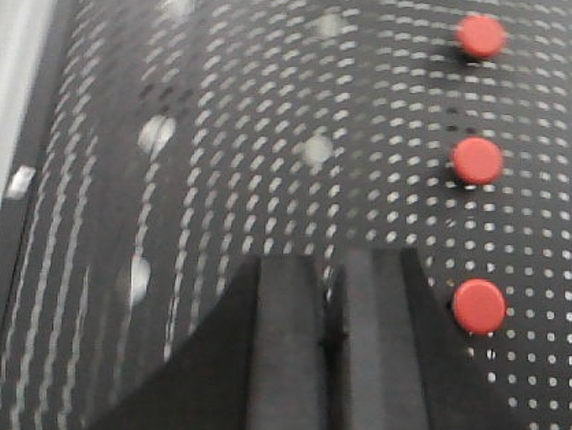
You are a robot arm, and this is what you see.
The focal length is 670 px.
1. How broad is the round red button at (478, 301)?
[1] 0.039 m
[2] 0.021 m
1
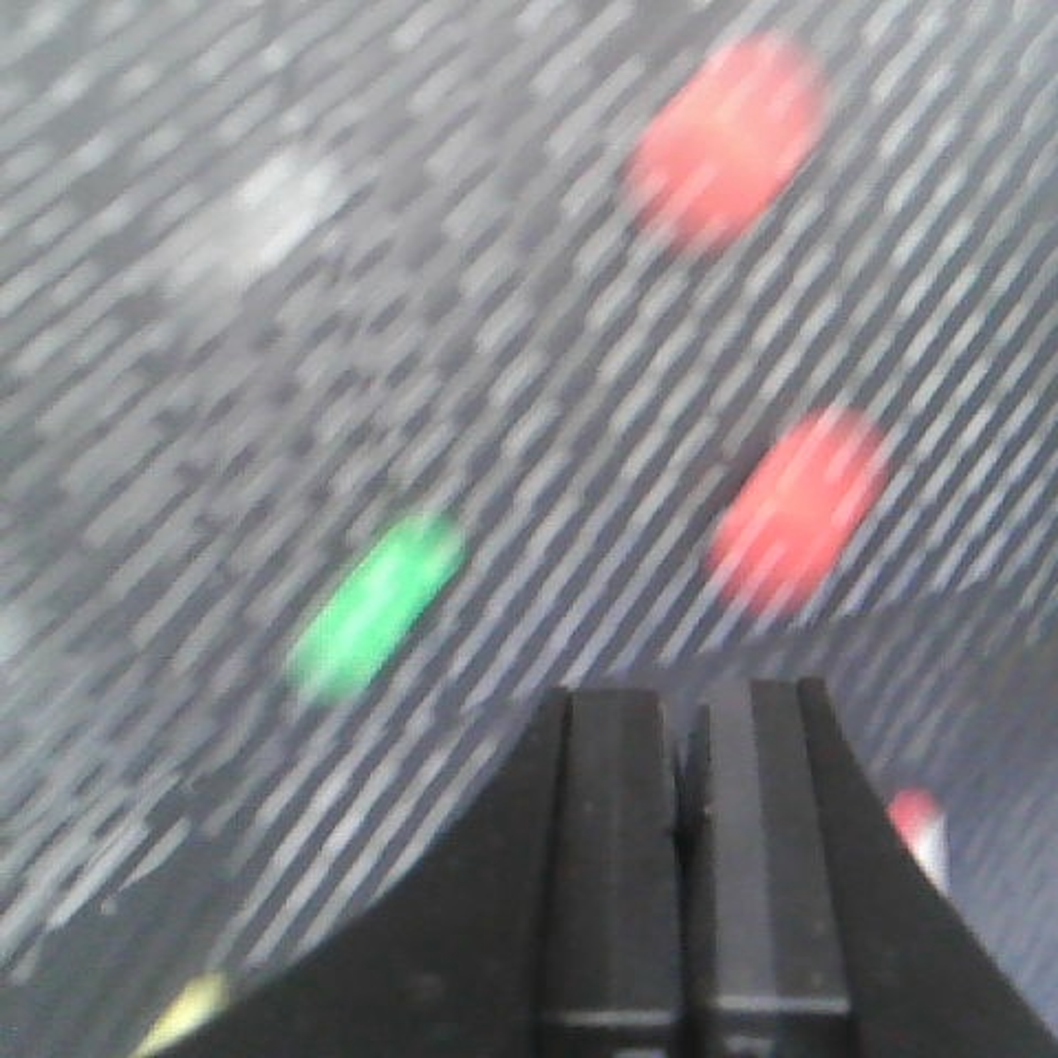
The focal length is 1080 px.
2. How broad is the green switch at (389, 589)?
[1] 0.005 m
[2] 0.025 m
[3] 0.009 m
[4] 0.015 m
2
